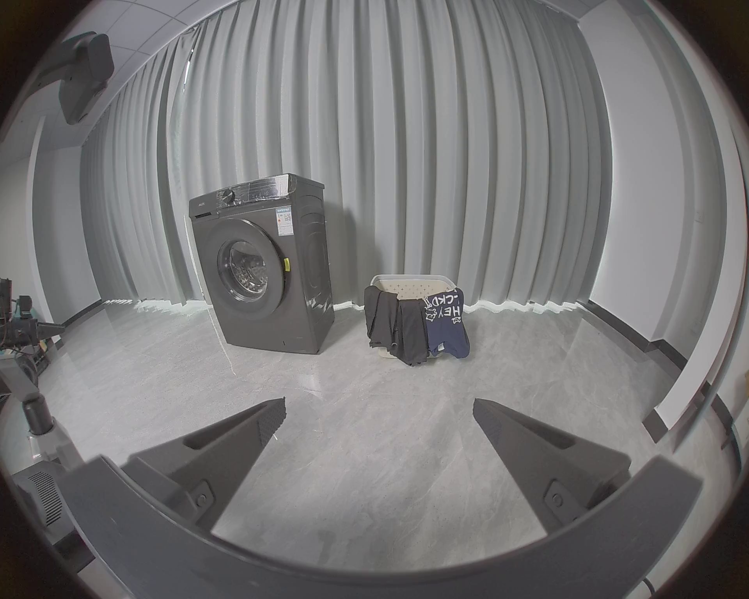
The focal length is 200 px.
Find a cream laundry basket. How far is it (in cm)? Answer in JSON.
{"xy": [407, 286], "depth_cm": 105.4}
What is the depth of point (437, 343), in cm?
83.0
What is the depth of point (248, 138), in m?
1.02
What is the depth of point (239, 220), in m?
0.69
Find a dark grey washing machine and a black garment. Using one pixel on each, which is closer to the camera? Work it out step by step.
Dark grey washing machine: at (261, 244), depth ≈ 73.2 cm
Black garment: at (380, 304), depth ≈ 80.8 cm
Depths: 73.2 < 80.8
Answer: dark grey washing machine
